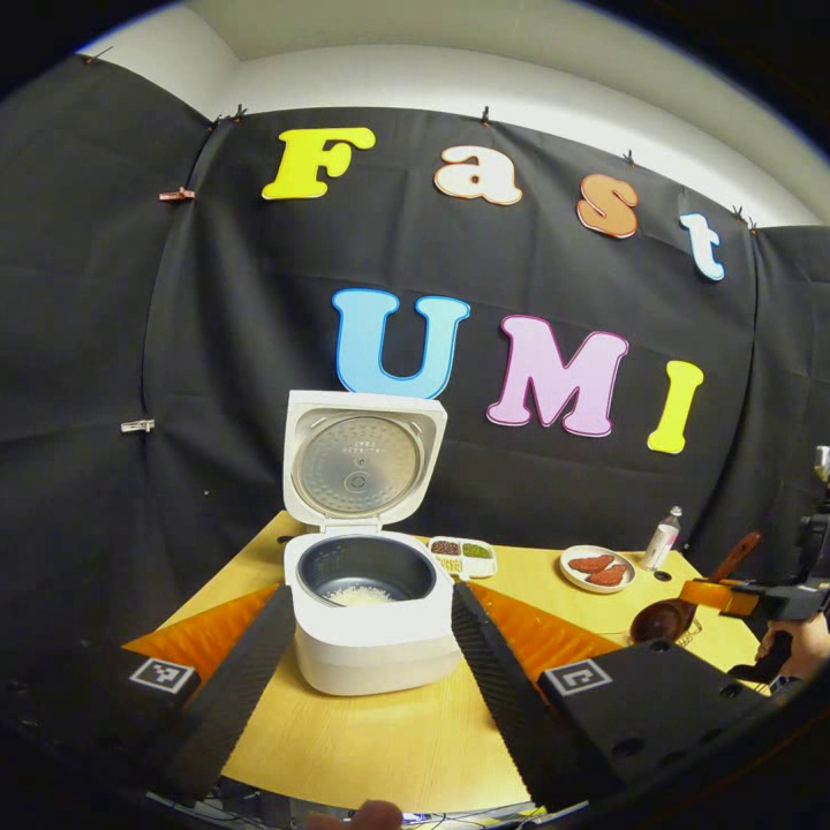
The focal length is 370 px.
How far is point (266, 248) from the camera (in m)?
0.825
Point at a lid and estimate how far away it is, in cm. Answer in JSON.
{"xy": [364, 436], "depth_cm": 53.7}
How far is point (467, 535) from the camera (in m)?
0.927
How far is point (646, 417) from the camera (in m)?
0.808
